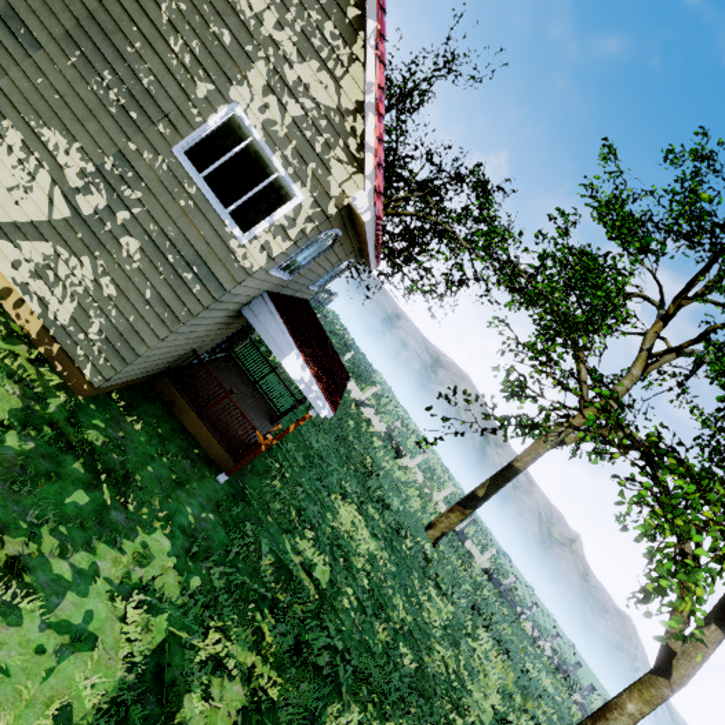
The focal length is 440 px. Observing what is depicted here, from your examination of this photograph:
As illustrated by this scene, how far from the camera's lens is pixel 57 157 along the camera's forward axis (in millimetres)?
8000

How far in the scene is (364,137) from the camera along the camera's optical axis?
25.5ft

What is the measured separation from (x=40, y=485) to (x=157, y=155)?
562 centimetres

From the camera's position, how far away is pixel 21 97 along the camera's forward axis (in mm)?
7922

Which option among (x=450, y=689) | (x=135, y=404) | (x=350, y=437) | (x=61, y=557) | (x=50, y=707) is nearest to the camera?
(x=50, y=707)

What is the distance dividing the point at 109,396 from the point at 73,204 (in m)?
3.65

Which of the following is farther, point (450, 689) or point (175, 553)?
point (450, 689)

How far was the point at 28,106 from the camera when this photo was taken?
26.0 ft

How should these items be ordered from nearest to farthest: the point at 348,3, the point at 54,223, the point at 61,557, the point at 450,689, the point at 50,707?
the point at 50,707
the point at 61,557
the point at 348,3
the point at 54,223
the point at 450,689

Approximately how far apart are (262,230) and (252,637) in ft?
24.4

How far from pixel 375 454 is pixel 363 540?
11664 millimetres

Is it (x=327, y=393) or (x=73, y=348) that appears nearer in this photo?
(x=73, y=348)

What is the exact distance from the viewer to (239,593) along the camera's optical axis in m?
8.57

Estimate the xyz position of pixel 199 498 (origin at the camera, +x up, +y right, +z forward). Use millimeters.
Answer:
(-2879, -3434, 9656)

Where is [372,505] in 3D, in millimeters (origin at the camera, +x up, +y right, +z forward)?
(-6561, 531, 20371)

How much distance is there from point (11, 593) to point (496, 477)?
75.5 ft

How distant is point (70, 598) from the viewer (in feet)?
19.7

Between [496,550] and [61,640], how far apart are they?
3395 cm

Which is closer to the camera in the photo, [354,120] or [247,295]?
[354,120]

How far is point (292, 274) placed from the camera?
34.4 ft

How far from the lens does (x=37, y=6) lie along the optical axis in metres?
7.74

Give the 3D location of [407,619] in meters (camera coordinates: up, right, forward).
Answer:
(-8.95, 1.60, 15.36)

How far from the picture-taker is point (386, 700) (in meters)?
10.8
